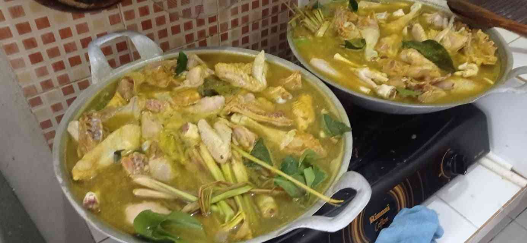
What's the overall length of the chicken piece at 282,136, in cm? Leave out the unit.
15
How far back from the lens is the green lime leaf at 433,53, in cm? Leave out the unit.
109
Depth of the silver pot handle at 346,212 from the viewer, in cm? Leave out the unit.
77
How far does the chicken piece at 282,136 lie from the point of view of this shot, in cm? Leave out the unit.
91
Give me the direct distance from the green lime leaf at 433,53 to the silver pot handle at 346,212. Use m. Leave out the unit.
0.44
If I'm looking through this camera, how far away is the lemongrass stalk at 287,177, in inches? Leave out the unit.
33
